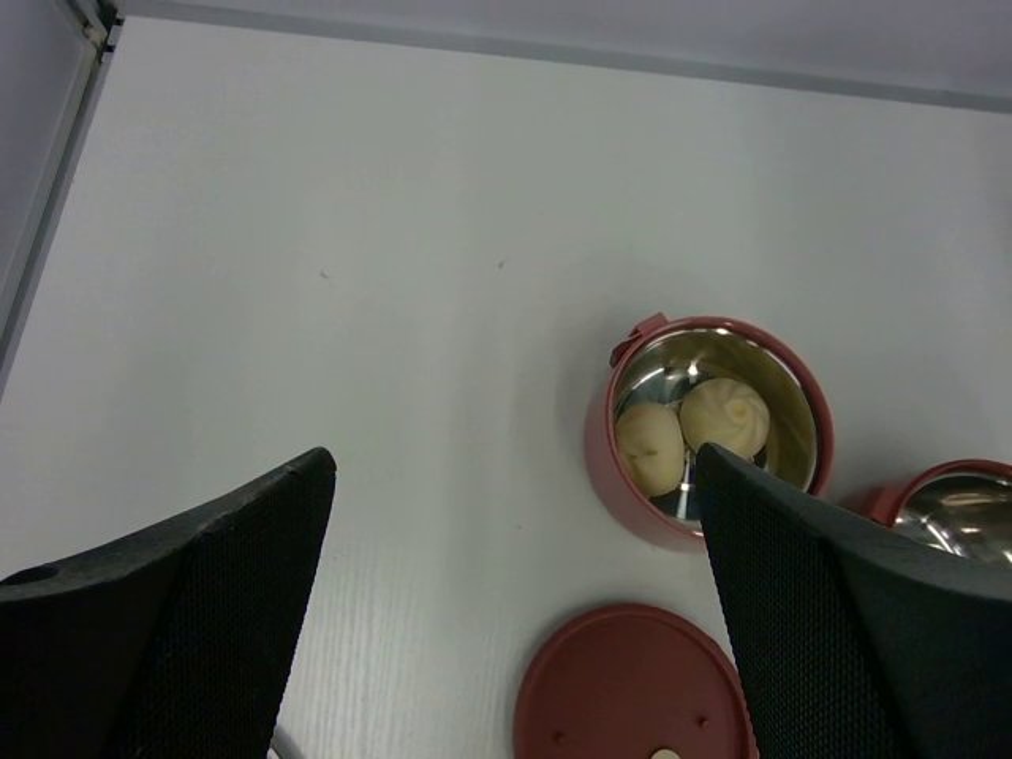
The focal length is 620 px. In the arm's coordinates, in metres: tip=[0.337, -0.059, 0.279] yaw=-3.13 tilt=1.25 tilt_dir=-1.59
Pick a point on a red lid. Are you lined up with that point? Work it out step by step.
Red lid: pixel (630, 680)
Going straight down, the gripper lands at: (474, 561)
Offset right in the image ≈ 0.096 m
Offset up in the image ≈ -0.071 m
Image right, in the arm's axes = (cos(yaw), sin(yaw)) = (cos(-3.13), sin(-3.13)) = (-1.000, -0.012)
Image up, in the arm's axes = (-sin(yaw), cos(yaw)) = (0.012, -1.000)
Move = offset right * image right + offset up * image up = 0.096 * (-1.000, -0.012) + (-0.071) * (0.012, -1.000) = (-0.097, 0.070) m
Goal = tip + move = (0.337, -0.059) + (-0.097, 0.070) = (0.240, 0.011) m
Length of the move = sqrt((-0.097)^2 + 0.070^2) = 0.120 m
Lined up (within 0.02 m)? 0.120 >= 0.02, so no
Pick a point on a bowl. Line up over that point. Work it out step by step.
Bowl: pixel (666, 356)
Going straight down, the gripper lands at: (474, 561)
Offset right in the image ≈ 0.123 m
Offset up in the image ≈ 0.128 m
Image right, in the arm's axes = (cos(yaw), sin(yaw)) = (cos(-3.13), sin(-3.13)) = (-1.000, -0.012)
Image up, in the arm's axes = (-sin(yaw), cos(yaw)) = (0.012, -1.000)
Move = offset right * image right + offset up * image up = 0.123 * (-1.000, -0.012) + 0.128 * (0.012, -1.000) = (-0.121, -0.129) m
Goal = tip + move = (0.337, -0.059) + (-0.121, -0.129) = (0.216, -0.188) m
Length of the move = sqrt((-0.121)^2 + (-0.129)^2) = 0.177 m
Lined up to begin with (within 0.02 m)? 0.177 >= 0.02, so no
